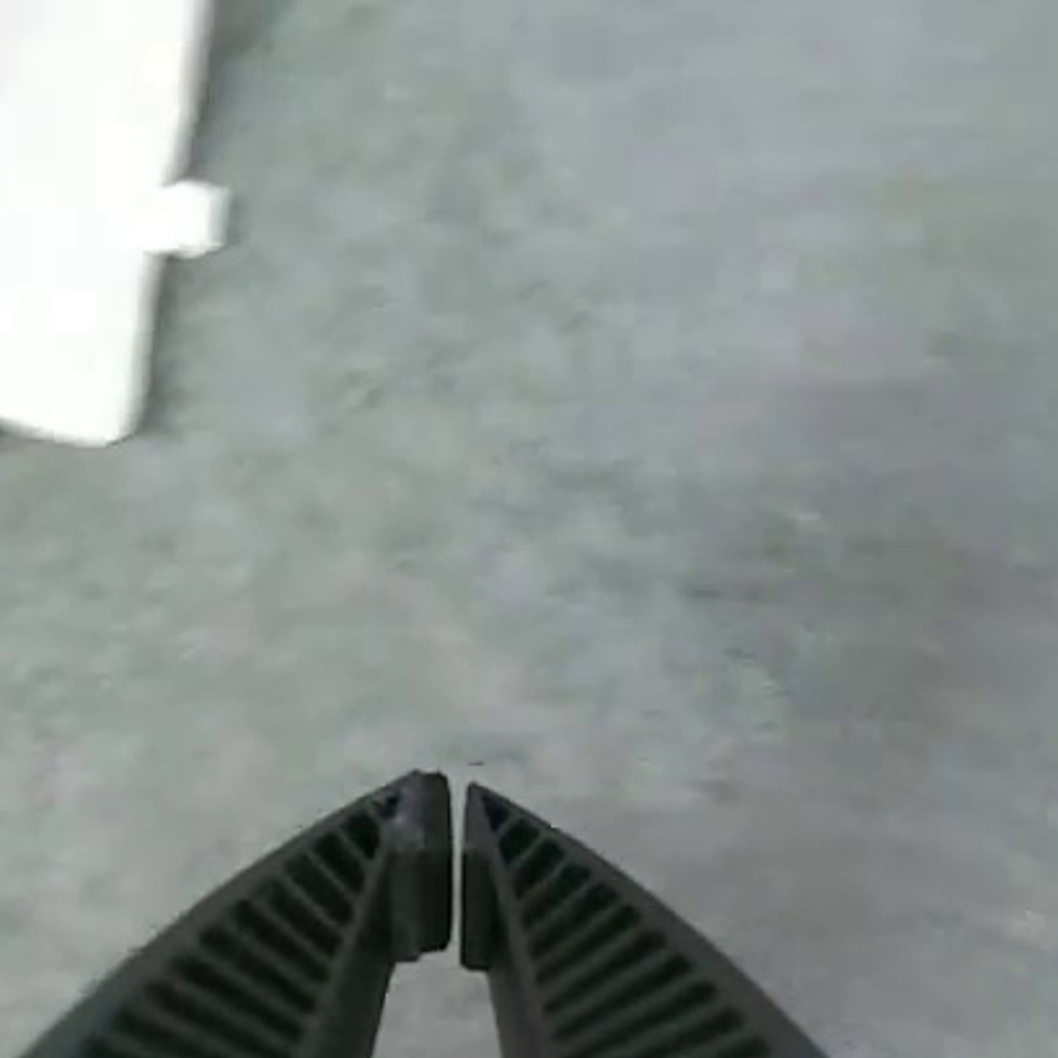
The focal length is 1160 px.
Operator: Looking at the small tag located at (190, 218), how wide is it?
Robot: 1.9 cm
